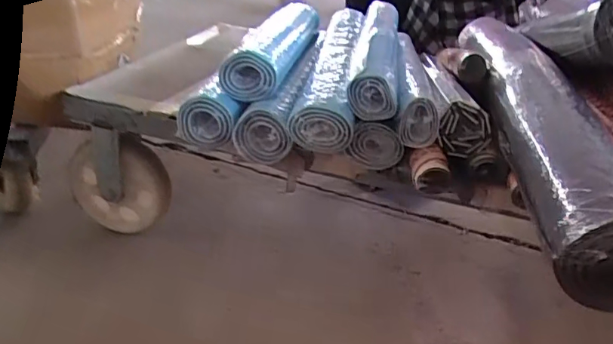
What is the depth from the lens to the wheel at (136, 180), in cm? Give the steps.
Edges: (70, 184), (171, 184)
True span across the view ≈ 18.9 cm
Apparent span = 171 - 70 = 101 px
Focal length ≈ 490 px
Distance from the camera = focal length * true span / apparent span = 490 * 18.9 / 101 = 91.7 cm
